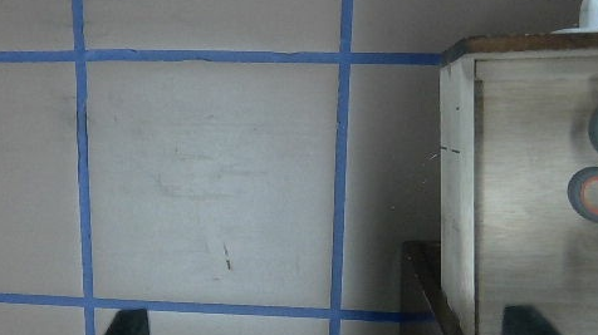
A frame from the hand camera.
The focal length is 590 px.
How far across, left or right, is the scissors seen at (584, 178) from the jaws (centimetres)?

right: 18.5 centimetres

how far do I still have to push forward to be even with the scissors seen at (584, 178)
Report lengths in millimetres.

240 millimetres

